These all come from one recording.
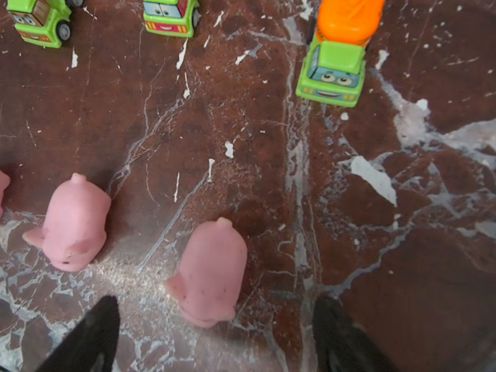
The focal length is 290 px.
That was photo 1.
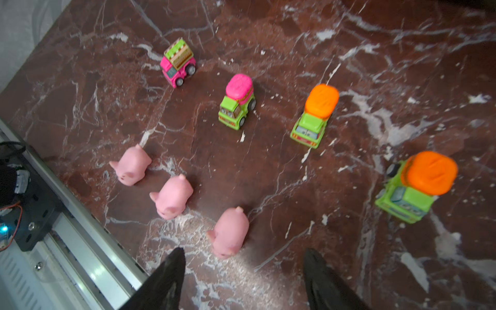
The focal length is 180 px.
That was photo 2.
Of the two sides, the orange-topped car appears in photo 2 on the right.
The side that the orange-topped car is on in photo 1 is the right.
